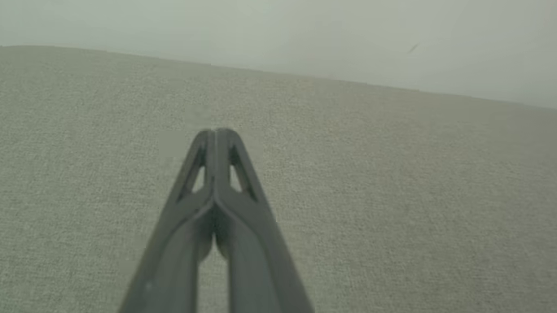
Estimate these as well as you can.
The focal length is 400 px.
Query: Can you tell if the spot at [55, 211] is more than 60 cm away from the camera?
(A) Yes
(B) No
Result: (B)
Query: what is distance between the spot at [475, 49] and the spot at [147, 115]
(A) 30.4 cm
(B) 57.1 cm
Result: (B)
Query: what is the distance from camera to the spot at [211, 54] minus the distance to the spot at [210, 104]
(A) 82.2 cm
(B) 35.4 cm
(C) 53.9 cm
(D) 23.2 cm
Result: (D)
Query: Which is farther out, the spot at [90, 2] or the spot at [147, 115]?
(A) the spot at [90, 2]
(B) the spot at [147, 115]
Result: (A)
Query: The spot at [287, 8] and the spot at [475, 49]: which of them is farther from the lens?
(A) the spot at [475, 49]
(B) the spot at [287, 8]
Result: (A)
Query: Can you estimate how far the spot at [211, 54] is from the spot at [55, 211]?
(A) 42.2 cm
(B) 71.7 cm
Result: (A)
